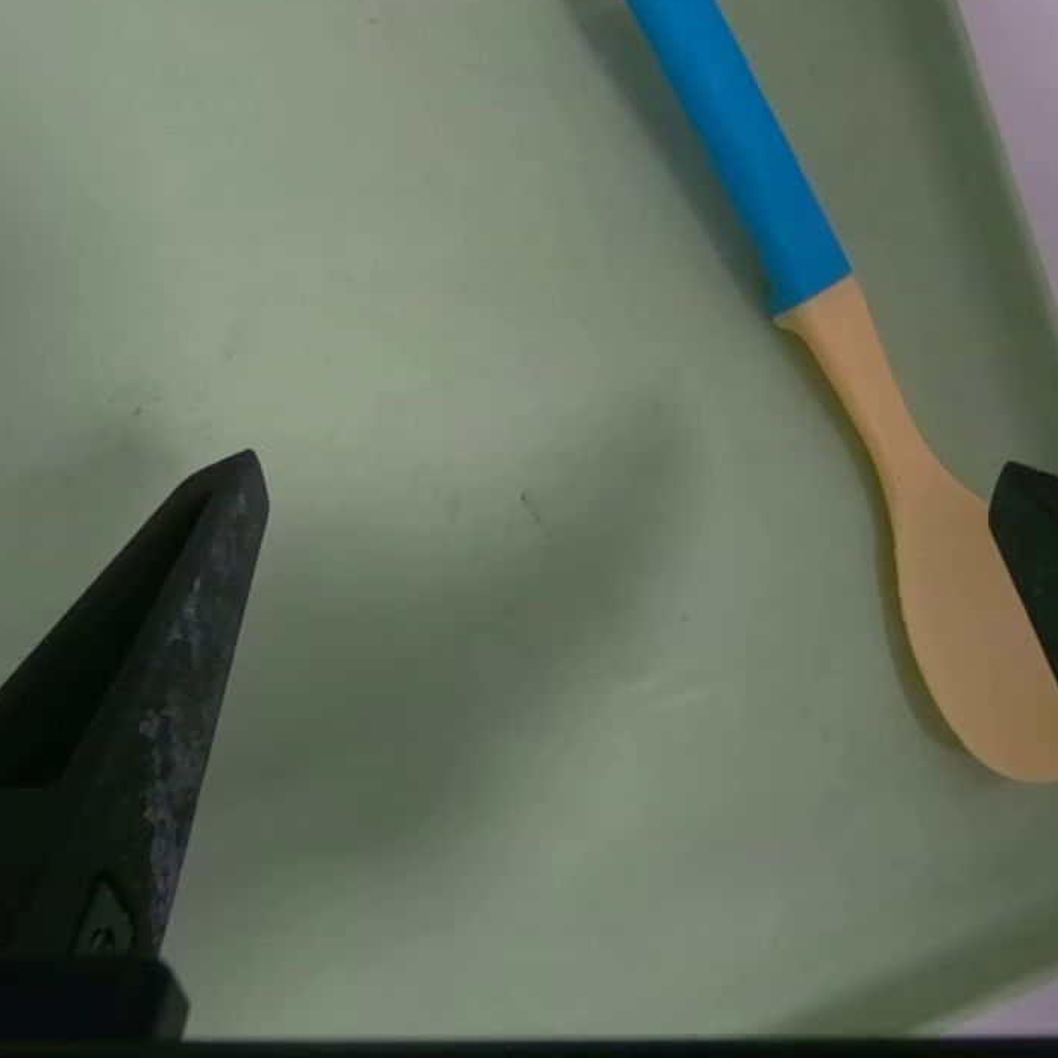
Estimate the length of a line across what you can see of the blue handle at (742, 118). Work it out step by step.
Actual span ≈ 1.3 cm
Edge pixels: (700, 139), (767, 107)
Span in the image = √((767 − 700)² + (139 − 107)²) = 74 px
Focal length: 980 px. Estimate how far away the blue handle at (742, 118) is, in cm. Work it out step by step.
Distance from the camera = focal length × actual span ÷ span in the image = 980 × 1.3 ÷ 74 = 17.2 cm
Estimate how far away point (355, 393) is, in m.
0.17
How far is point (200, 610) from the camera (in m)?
0.10
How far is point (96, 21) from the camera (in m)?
0.17
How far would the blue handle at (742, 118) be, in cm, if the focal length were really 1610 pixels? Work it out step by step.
Distance from the camera = focal length × actual span ÷ span in the image = 1610 × 1.3 ÷ 74 = 28.3 cm
